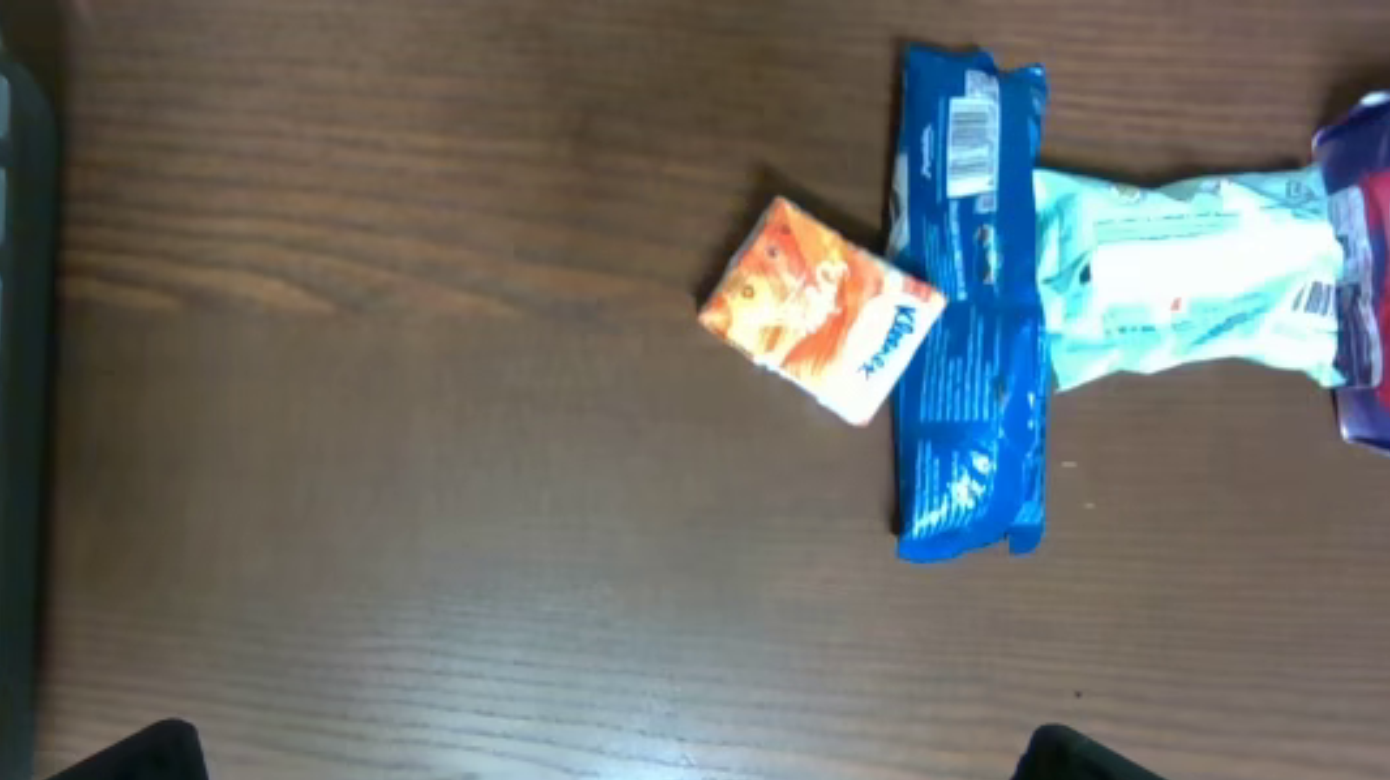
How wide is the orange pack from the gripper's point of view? The width across the orange pack works out to 2.0 inches.
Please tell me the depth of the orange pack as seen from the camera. The distance between the lens and the orange pack is 12.3 inches.
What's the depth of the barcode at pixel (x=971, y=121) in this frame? The estimated depth of the barcode at pixel (x=971, y=121) from the camera is 11.6 inches.
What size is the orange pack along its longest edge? Measured end to end, the orange pack is approximately 3.0 inches.
